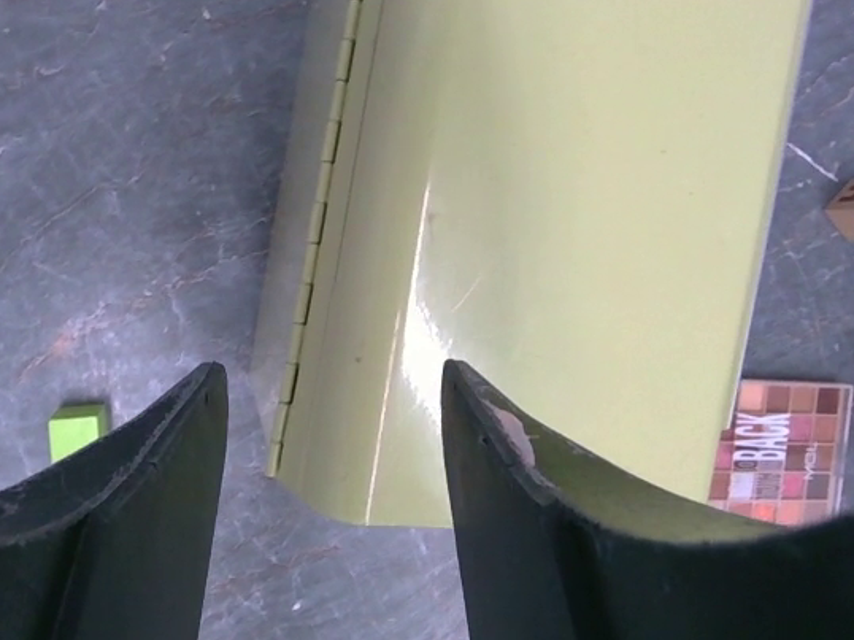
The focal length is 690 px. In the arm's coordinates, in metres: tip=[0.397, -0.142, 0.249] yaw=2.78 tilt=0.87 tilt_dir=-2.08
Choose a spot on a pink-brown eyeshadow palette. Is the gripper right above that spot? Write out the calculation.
Pink-brown eyeshadow palette: pixel (777, 485)
Going straight down, the gripper lands at: (300, 346)
Gap right in the image ≈ 0.332 m
Gap up in the image ≈ -0.117 m
Image right, in the arm's axes = (cos(yaw), sin(yaw)) = (cos(2.78), sin(2.78)) = (-0.935, 0.354)
Image up, in the arm's axes = (-sin(yaw), cos(yaw)) = (-0.354, -0.935)
Move = gap right · image right + gap up · image up = 0.332 · (-0.935, 0.354) + (-0.117) · (-0.354, -0.935) = (-0.269, 0.227) m
New position = tip + move = (0.397, -0.142) + (-0.269, 0.227) = (0.128, 0.085) m
Distance to move = √((-0.269)² + 0.227²) = 0.352 m
Lined up (within 0.02 m)? 0.352 ≥ 0.02, so no
